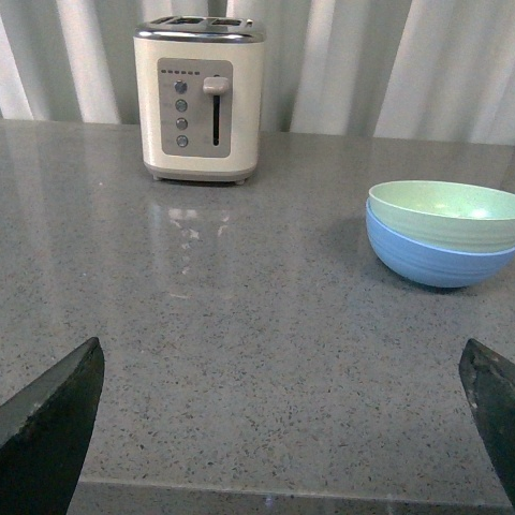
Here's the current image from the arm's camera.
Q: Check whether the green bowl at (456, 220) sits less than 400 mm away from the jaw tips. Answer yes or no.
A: yes
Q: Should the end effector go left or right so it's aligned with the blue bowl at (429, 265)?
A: right
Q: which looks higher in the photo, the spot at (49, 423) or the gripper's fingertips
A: the gripper's fingertips
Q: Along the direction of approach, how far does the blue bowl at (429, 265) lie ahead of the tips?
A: 223 mm
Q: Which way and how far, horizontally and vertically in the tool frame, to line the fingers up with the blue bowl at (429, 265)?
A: right 148 mm, down 106 mm
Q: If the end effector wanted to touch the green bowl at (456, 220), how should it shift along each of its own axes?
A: right 154 mm, down 61 mm, forward 213 mm
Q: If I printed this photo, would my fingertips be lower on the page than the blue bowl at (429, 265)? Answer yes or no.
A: yes
